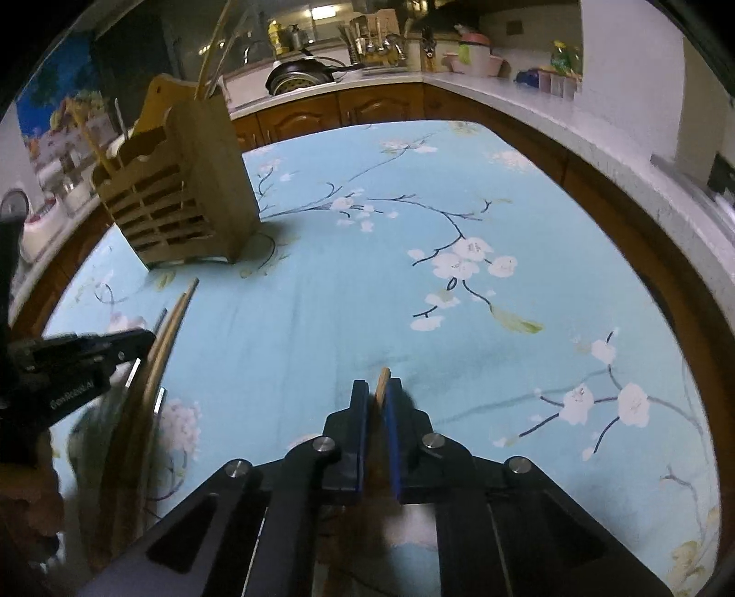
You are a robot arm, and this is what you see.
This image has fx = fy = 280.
**How much farther from the viewer is the spot at x=285, y=423 than the spot at x=392, y=424? Reply in plain English.**
Measured from the camera, the spot at x=285, y=423 sits behind the spot at x=392, y=424 by 3.0 cm.

**How much farther from the viewer is the spot at x=497, y=129 than the spot at x=513, y=150? Reply in plain English.**
Measured from the camera, the spot at x=497, y=129 sits behind the spot at x=513, y=150 by 13.8 cm.

**Give me the depth of the spot at x=238, y=434. Reply in plain English.**
Relative to the camera, the spot at x=238, y=434 sits at a depth of 12.0 cm.

**How far into the scene is the spot at x=418, y=406, counting from the camera? Reply in plain English.**
The depth of the spot at x=418, y=406 is 11.9 cm.

**Is distance camera to the spot at x=483, y=431 smaller than 20 cm? (yes/no)**
yes

